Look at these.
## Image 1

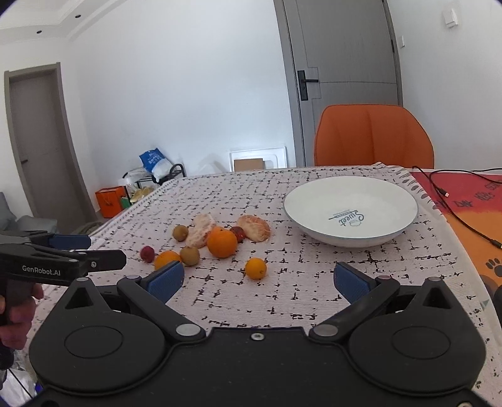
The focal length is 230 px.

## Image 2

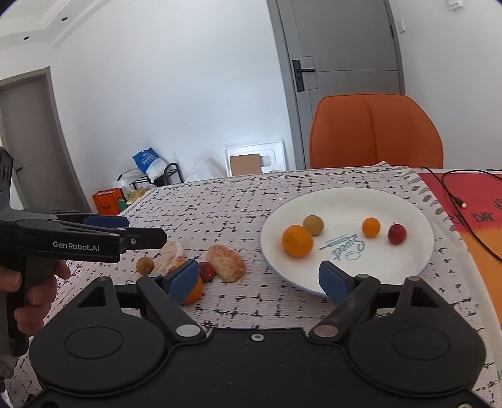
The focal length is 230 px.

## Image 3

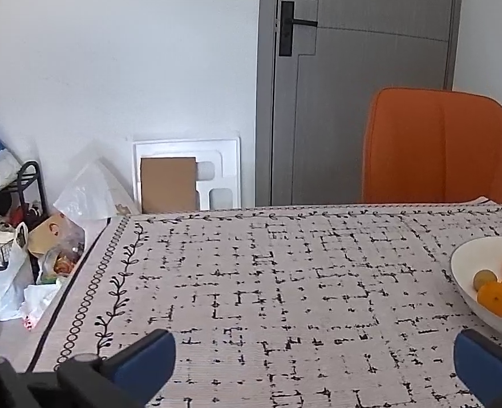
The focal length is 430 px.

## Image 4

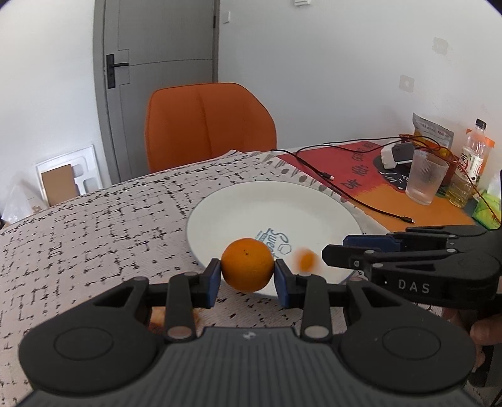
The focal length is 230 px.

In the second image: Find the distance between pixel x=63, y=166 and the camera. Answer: 196.0 cm
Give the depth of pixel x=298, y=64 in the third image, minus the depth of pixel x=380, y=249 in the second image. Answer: 145.7 cm
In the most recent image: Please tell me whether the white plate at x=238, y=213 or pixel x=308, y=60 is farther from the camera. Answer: pixel x=308, y=60
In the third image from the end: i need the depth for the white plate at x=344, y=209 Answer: 31.9 cm
